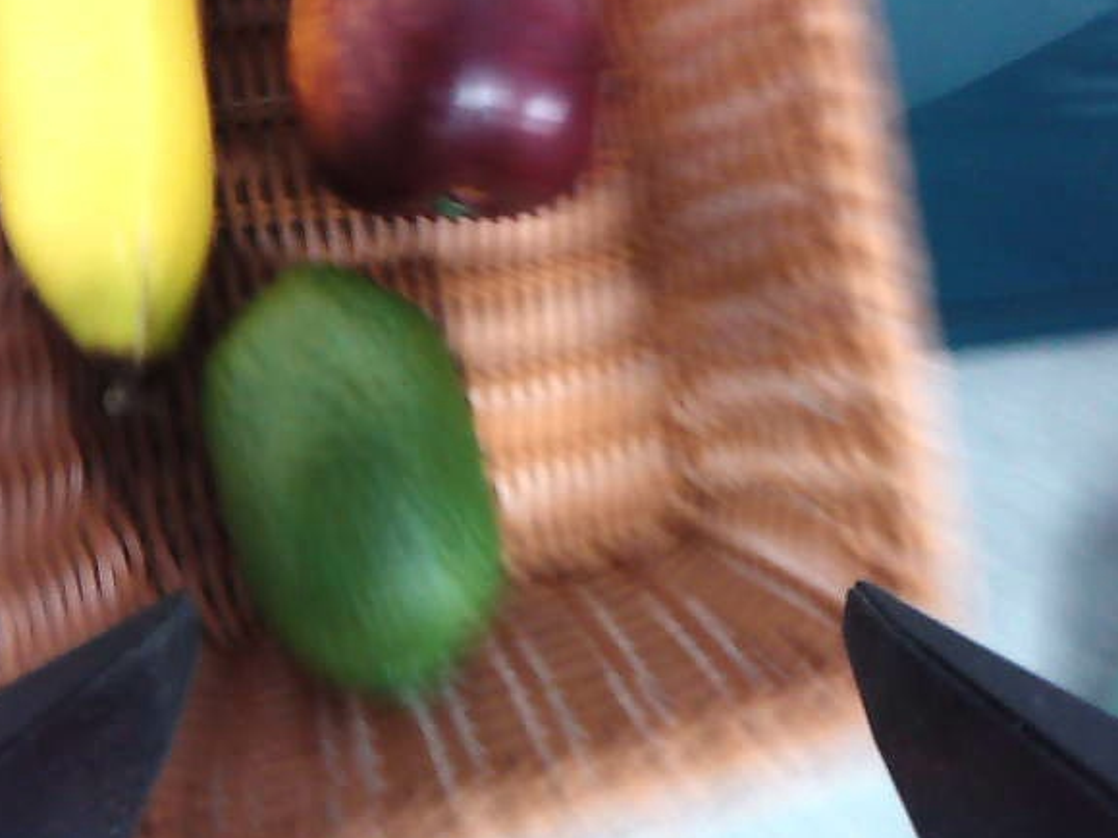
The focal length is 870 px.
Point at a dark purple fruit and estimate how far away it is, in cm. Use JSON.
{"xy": [453, 64], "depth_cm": 15.2}
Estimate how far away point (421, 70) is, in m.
0.152
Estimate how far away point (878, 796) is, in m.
0.239
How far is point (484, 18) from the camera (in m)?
0.151
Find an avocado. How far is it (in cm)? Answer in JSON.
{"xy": [349, 478], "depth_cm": 15.6}
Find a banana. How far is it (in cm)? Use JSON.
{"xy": [89, 133], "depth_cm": 15.3}
